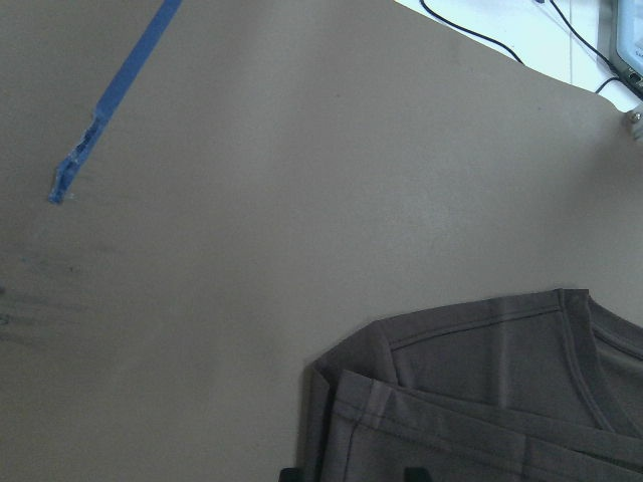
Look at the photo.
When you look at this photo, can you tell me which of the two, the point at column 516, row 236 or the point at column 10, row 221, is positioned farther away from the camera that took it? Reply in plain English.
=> The point at column 516, row 236 sits farther back.
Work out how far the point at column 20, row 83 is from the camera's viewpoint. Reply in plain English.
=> Close to 247 mm.
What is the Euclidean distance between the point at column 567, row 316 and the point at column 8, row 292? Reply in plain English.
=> Estimated: 316 mm.
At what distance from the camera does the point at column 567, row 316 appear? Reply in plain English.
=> 304 mm, roughly.
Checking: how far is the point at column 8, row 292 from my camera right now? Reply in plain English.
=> It's roughly 209 mm from the lens.
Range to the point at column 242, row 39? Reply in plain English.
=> I'd estimate 305 mm.
